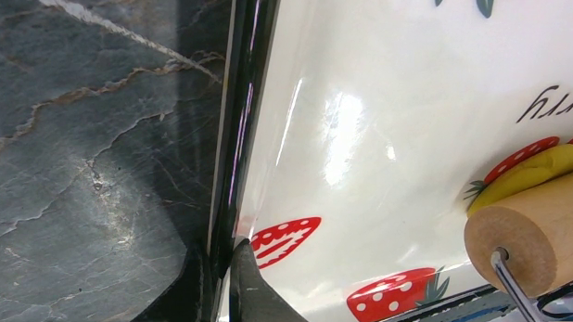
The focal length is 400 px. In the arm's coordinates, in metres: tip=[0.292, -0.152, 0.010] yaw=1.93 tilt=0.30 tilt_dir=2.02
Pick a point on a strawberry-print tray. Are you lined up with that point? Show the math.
Strawberry-print tray: at (441, 73)
Going straight down, the gripper lands at: (220, 242)
Offset right in the picture ≈ 0.069 m
Offset up in the picture ≈ 0.061 m
Picture right, in the arm's axes = (cos(yaw), sin(yaw)) = (cos(1.93), sin(1.93)) = (-0.352, 0.936)
Picture up, in the arm's axes = (-sin(yaw), cos(yaw)) = (-0.936, -0.352)
Move = offset right × picture right + offset up × picture up = 0.069 × (-0.352, 0.936) + 0.061 × (-0.936, -0.352) = (-0.081, 0.043) m
New position = tip + move = (0.292, -0.152) + (-0.081, 0.043) = (0.211, -0.109) m
Length of the move = √((-0.081)² + 0.043²) = 0.092 m
Lined up (within 0.02 m)? 0.092 ≥ 0.02, so no
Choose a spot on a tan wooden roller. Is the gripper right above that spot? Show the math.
Tan wooden roller: at (550, 224)
Going straight down, the gripper lands at: (220, 242)
Offset right in the picture ≈ 0.126 m
Offset up in the picture ≈ 0.002 m
Picture right, in the arm's axes = (cos(yaw), sin(yaw)) = (cos(1.93), sin(1.93)) = (-0.352, 0.936)
Picture up, in the arm's axes = (-sin(yaw), cos(yaw)) = (-0.936, -0.352)
Move = offset right × picture right + offset up × picture up = 0.126 × (-0.352, 0.936) + 0.002 × (-0.936, -0.352) = (-0.046, 0.117) m
New position = tip + move = (0.292, -0.152) + (-0.046, 0.117) = (0.246, -0.035) m
Length of the move = √((-0.046)² + 0.117²) = 0.126 m
Lined up (within 0.02 m)? 0.126 ≥ 0.02, so no
